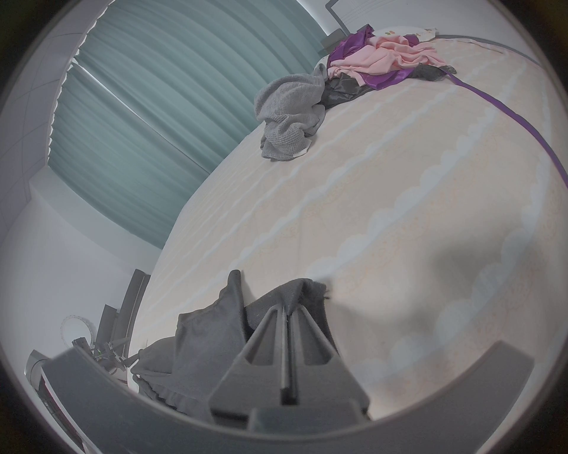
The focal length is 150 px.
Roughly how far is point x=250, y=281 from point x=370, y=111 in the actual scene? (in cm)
~29.3cm
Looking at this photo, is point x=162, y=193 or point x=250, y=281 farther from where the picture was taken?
point x=162, y=193
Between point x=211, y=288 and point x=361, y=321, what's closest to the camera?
point x=361, y=321
